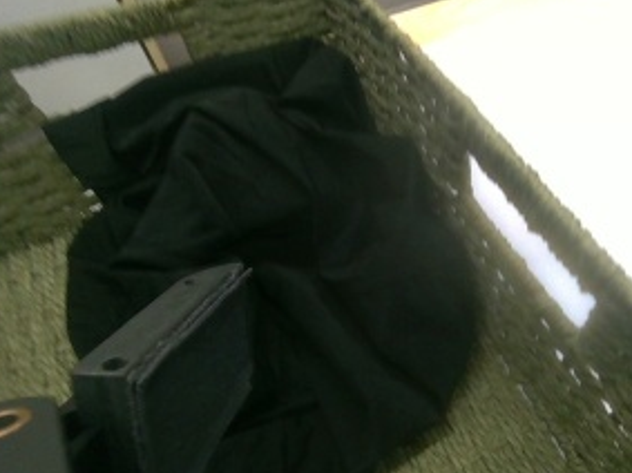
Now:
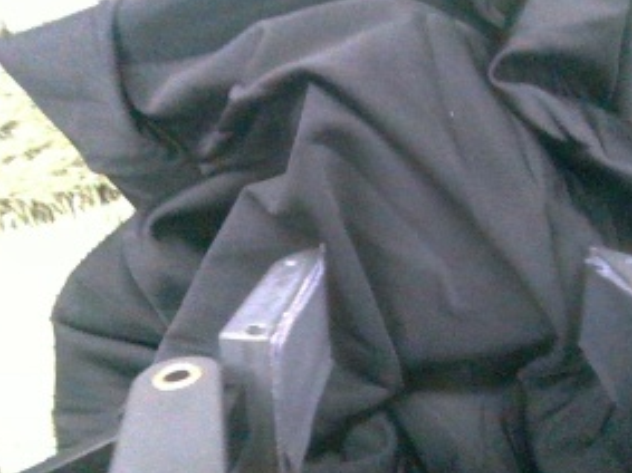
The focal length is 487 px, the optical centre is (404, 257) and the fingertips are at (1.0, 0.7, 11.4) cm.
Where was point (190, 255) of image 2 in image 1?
[138, 214]
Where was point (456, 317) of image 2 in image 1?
[264, 199]
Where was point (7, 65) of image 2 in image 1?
[48, 135]
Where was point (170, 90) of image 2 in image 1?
[131, 137]
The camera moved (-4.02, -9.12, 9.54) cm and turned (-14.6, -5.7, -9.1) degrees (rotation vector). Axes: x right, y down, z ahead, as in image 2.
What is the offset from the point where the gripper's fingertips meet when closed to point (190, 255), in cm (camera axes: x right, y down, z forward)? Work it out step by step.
Same point in image 1: (138, 214)
Lens distortion: small
Without the rotation = (138, 214) rotated by (14.6, 5.7, 9.1) degrees = (203, 49)
Shift in y = 49 − 255 = -206 px
Pixels from centre = 49 − 257 = -208 px
Depth = (focal length × move down − pixels from centre × move ahead) / shift = (487 × (-9.12) − (-208) × 9.54) / (-206) = (-4441.44 − (-1984.32)) / (-206) = -2457.12 / (-206) = 11.9 cm
Right of the camera = (x − centre x) × depth / focal length = (190 − 404) × 11.9 / 487 = -5.2 cm
Down from the camera = (y − centre y) × depth / focal length = (255 − 257) × 11.9 / 487 = 0.0 cm
Offset = (right, down, depth) − fingertips = (-5.2, 0.0, 11.9) − (1.0, 0.7, 11.4) = (-6.2, -0.7, 0.5) cm
Between the fingers? no
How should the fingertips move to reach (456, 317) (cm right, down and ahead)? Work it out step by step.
Same point in image 1: (264, 199)
Lens distortion: small
Without the rotation = (264, 199) rotated by (14.6, 5.7, 9.1) degrees = (329, 50)
Shift in y = 50 − 317 = -267 px
Pixels from centre = 50 − 257 = -207 px
Depth = (focal length × move down − pixels from centre × move ahead) / shift = (487 × (-9.12) − (-207) × 9.54) / (-267) = (-4441.44 − (-1974.78)) / (-267) = -2466.66 / (-267) = 9.2 cm
Right of the camera = (x − centre x) × depth / focal length = (456 − 404) × 9.2 / 487 = 1.0 cm
Down from the camera = (y − centre y) × depth / focal length = (317 − 257) × 9.2 / 487 = 1.1 cm
Offset = (right, down, depth) − fingertips = (1.0, 1.1, 9.2) − (1.0, 0.7, 11.4) = (0.0, 0.4, -2.2) cm
Between the fingers? yes
